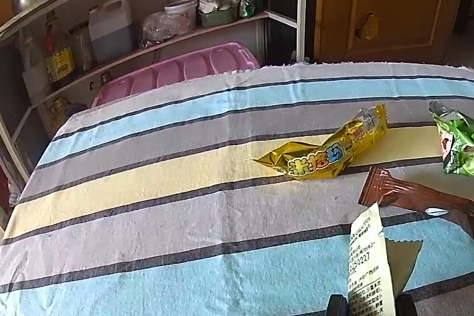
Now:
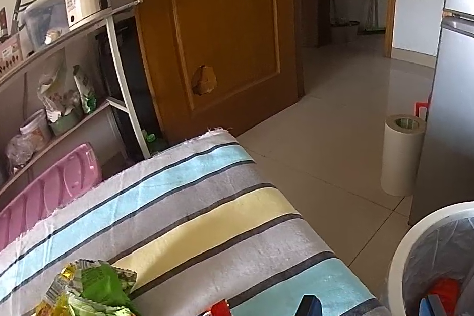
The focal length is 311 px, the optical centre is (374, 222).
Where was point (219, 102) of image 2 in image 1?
[373, 52]
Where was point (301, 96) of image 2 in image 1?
hidden
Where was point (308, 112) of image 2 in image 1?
hidden
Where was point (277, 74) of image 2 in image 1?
[428, 46]
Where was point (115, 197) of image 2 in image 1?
[389, 78]
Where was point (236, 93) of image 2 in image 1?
[390, 49]
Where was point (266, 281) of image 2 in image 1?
out of view
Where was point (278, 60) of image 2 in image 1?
[432, 33]
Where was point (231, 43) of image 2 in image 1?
[399, 3]
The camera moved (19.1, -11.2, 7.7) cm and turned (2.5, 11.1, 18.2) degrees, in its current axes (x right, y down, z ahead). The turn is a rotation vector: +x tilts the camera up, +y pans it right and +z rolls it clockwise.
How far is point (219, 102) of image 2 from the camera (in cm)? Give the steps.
Same point in image 1: (373, 52)
Lens distortion: too large to triangulate
Depth: about 110.2 cm
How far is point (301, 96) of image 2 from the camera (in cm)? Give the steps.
Same point in image 1: hidden, so can't triangulate
Depth: about 158.9 cm
